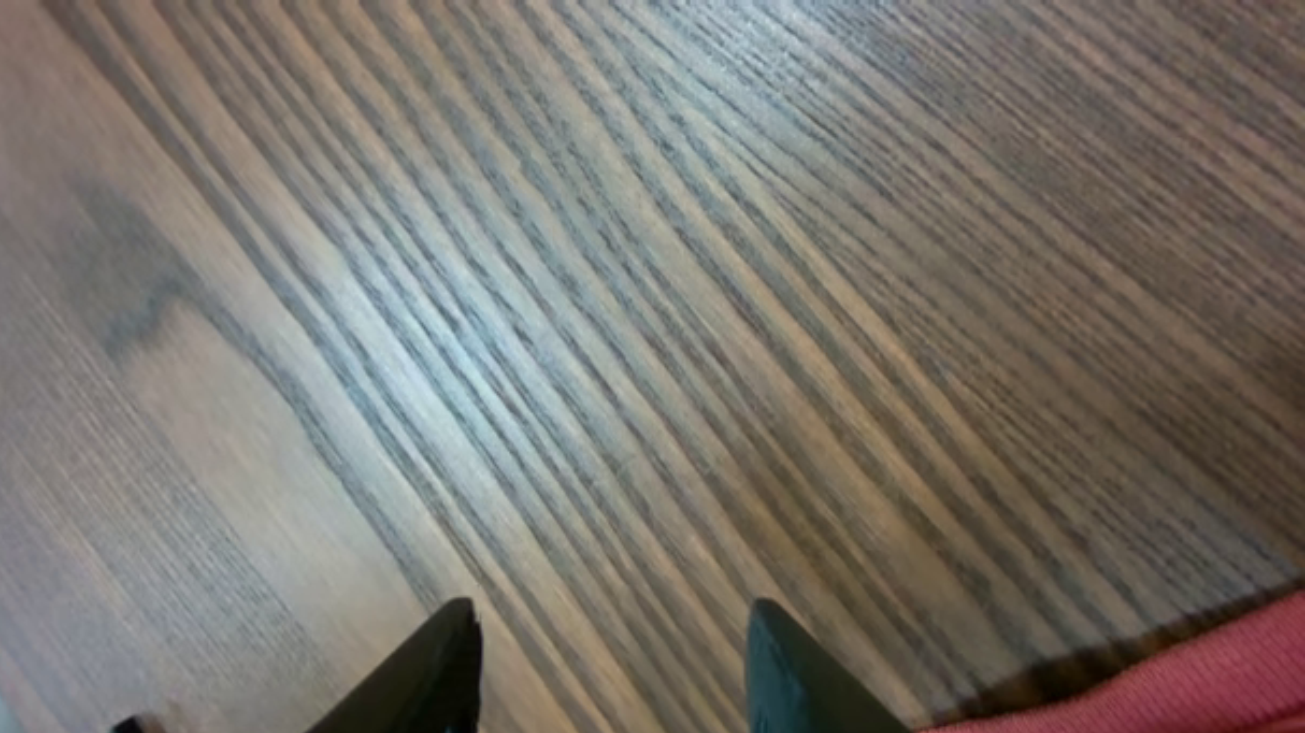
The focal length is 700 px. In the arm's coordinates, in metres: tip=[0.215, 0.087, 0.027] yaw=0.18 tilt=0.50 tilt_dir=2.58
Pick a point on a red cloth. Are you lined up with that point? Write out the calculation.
Red cloth: pixel (1202, 708)
Spot straight below the gripper: (693, 542)
Offset right in the image ≈ 0.080 m
Offset up in the image ≈ -0.014 m
Image right, in the arm's axes = (cos(yaw), sin(yaw)) = (cos(0.18), sin(0.18)) = (0.984, 0.179)
Image up, in the arm's axes = (-sin(yaw), cos(yaw)) = (-0.179, 0.984)
Move = offset right × image right + offset up × image up = 0.080 × (0.984, 0.179) + (-0.014) × (-0.179, 0.984) = (0.081, 0.001) m
Goal = tip + move = (0.215, 0.087) + (0.081, 0.001) = (0.296, 0.088) m
Distance to move = √(0.081² + 0.001²) = 0.081 m
Lined up (within 0.02 m)? 0.081 ≥ 0.02, so no
